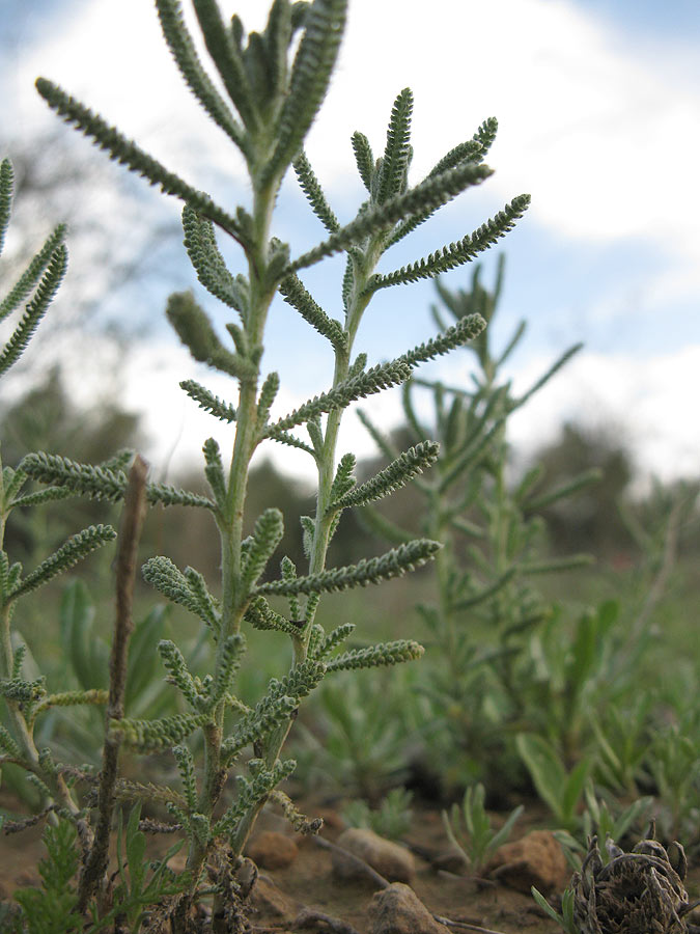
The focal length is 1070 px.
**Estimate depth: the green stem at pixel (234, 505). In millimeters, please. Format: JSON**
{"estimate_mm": 227}

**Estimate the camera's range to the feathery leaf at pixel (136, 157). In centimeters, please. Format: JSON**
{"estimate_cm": 20.3}

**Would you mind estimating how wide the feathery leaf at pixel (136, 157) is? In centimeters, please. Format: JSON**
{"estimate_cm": 0.4}

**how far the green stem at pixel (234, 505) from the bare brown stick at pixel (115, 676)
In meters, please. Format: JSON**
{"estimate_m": 0.043}

